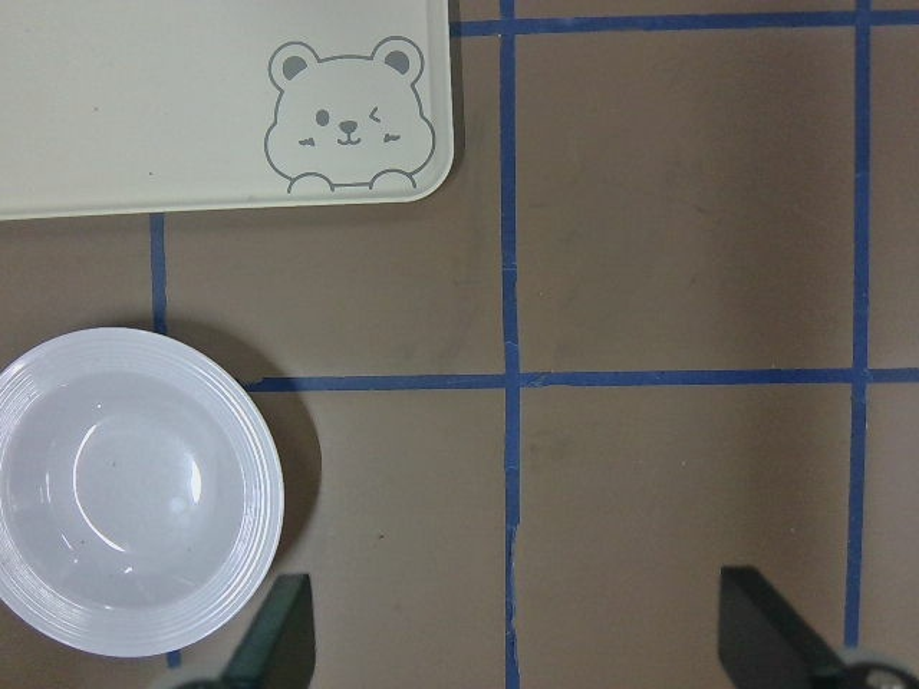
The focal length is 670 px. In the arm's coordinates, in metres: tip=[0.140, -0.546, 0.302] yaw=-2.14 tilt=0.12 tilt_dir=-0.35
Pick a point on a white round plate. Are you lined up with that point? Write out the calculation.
White round plate: pixel (141, 484)
Spot straight below the gripper: (493, 428)
Error right in the image ≈ -0.249 m
Error up in the image ≈ -0.036 m
Image right, in the arm's axes = (cos(yaw), sin(yaw)) = (cos(-2.14), sin(-2.14)) = (-0.539, -0.842)
Image up, in the arm's axes = (-sin(yaw), cos(yaw)) = (0.842, -0.539)
Move = error right · image right + error up · image up = -0.249 · (-0.539, -0.842) + (-0.036) · (0.842, -0.539) = (0.104, 0.229) m
New position = tip + move = (0.140, -0.546) + (0.104, 0.229) = (0.244, -0.317) m
Distance to move = √(0.104² + 0.229²) = 0.252 m
Lined up (within 0.02 m)? 0.252 ≥ 0.02, so no
